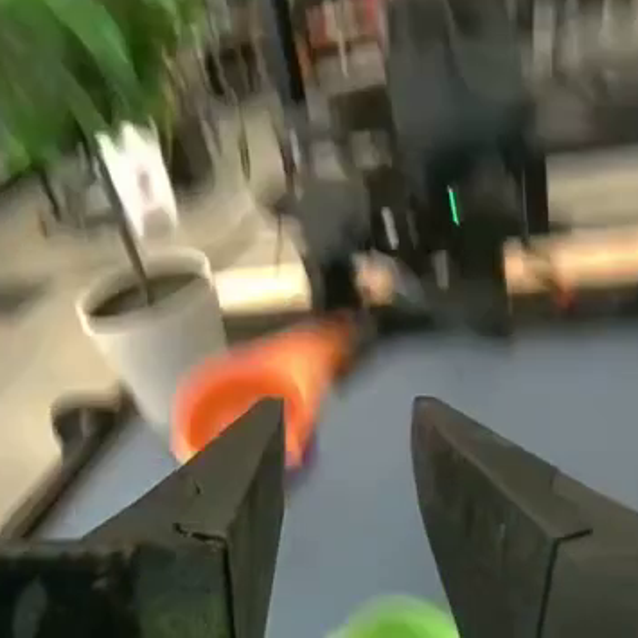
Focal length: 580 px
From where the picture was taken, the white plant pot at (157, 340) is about 50.2 centimeters away.
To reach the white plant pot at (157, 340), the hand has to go left.
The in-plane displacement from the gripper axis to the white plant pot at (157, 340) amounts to 13.1 centimeters left and 13.3 centimeters down.
